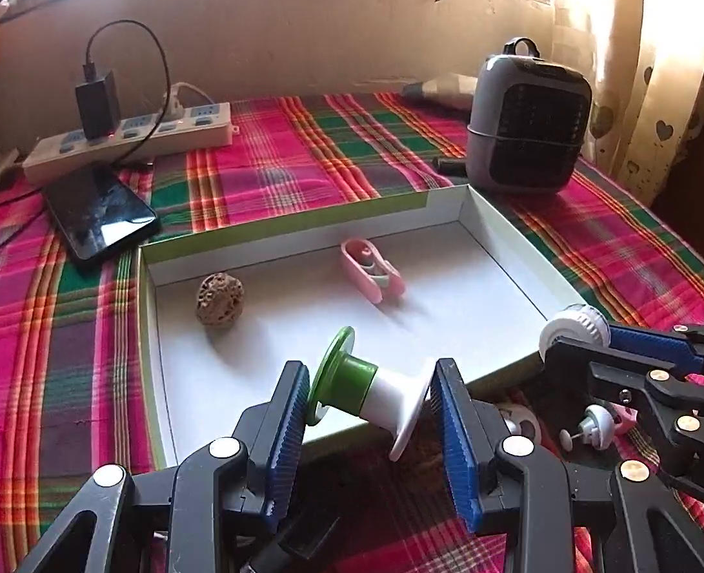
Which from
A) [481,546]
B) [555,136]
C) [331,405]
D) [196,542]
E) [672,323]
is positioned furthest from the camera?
[555,136]

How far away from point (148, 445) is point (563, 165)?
1.285 ft

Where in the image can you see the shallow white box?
(519, 250)

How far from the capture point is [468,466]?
0.241 feet

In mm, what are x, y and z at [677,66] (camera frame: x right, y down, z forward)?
(718, -479, 553)

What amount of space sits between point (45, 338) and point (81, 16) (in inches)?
17.30

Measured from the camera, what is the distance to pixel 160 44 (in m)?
0.415

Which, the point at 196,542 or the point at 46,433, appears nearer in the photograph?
the point at 196,542

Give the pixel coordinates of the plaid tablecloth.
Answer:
(2,347)

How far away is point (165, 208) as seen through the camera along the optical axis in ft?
0.990

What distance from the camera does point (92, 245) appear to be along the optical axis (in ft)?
0.832

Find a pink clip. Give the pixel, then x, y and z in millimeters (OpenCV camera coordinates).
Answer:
(373,271), at (13, -9, 252)

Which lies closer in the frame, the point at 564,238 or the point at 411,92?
the point at 564,238

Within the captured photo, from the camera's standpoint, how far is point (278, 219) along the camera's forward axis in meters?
0.247

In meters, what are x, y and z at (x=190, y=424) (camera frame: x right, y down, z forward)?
(-0.081, 0.069, 0.179)

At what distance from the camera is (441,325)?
0.237 m

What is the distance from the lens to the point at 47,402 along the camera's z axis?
17.3 cm

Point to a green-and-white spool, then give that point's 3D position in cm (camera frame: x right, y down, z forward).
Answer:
(364, 394), at (0.4, 3.1, 11.1)

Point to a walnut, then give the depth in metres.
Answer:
(219, 298), 0.206 metres

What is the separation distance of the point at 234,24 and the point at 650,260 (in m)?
0.576

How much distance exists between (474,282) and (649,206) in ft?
2.928

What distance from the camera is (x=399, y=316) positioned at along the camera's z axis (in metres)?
0.241
